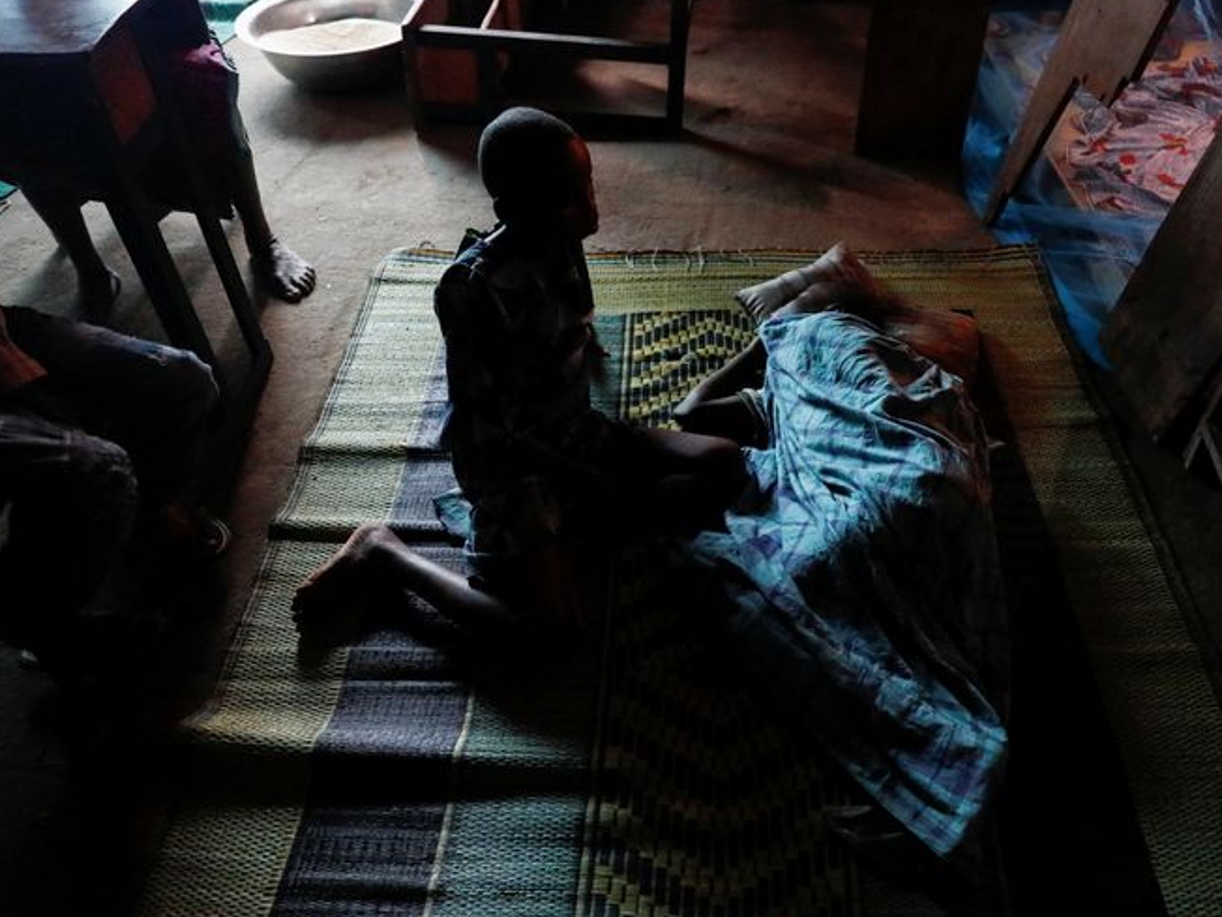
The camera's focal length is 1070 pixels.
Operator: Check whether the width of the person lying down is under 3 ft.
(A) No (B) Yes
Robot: B
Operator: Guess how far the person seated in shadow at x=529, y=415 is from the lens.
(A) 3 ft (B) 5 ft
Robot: B
